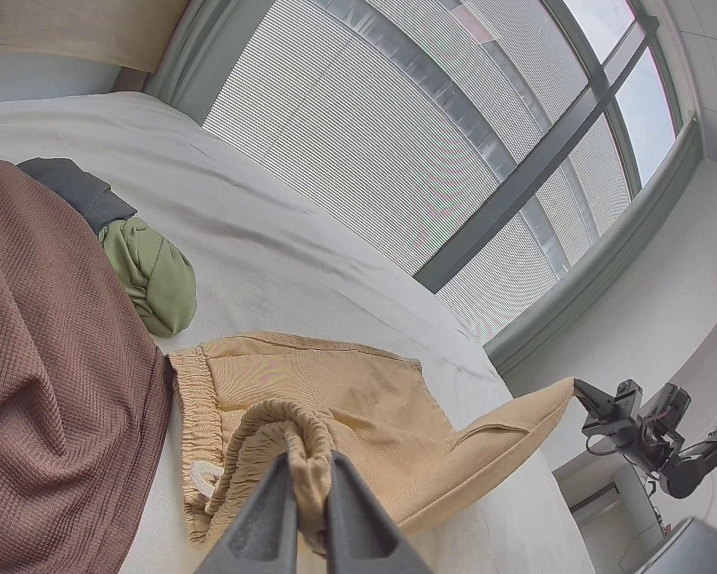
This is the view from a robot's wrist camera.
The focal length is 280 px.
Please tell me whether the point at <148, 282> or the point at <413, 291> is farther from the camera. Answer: the point at <413, 291>
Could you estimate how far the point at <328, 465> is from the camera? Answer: 6.2 cm
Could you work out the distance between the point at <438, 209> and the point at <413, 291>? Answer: 50.8 cm
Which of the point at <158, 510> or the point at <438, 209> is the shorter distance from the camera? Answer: the point at <158, 510>
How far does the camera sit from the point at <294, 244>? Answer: 56.8 cm
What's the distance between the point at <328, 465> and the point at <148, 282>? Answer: 22.8 cm
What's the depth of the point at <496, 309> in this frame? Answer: 170.1 cm
